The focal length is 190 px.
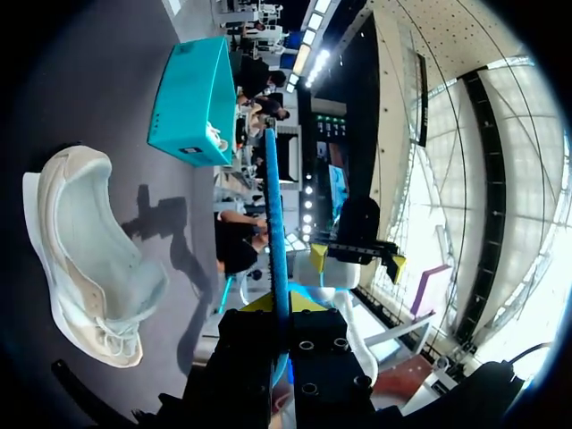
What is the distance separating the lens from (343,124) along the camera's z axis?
6255mm

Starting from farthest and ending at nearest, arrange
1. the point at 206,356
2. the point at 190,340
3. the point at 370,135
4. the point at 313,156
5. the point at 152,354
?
1. the point at 313,156
2. the point at 370,135
3. the point at 206,356
4. the point at 190,340
5. the point at 152,354

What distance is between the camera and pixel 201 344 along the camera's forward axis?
5.123 ft

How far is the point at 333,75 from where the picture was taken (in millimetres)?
5624

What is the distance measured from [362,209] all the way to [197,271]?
2.062ft

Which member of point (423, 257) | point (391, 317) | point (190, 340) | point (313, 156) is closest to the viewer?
point (190, 340)

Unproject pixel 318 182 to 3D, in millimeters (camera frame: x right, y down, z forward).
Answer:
(1250, -1310, 6660)

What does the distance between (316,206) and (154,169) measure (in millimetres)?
6621

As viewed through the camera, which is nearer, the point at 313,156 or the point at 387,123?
the point at 387,123

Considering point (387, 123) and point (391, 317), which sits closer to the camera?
point (391, 317)

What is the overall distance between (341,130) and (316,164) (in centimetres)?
168.6

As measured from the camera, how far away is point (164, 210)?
1.349 feet

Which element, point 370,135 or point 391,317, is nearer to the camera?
point 391,317

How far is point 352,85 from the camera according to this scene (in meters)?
5.45

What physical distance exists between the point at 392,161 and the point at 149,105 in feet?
21.00

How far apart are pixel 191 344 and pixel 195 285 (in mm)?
223

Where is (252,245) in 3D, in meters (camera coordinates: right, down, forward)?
(-0.261, 0.218, 1.550)

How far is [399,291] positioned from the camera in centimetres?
447.4

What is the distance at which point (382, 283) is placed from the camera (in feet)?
16.96

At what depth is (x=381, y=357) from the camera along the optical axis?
2041 mm

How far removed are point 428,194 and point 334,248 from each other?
6.07 meters

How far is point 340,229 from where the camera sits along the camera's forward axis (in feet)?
0.98

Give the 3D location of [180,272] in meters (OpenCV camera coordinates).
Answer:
(-0.313, 0.160, 0.494)
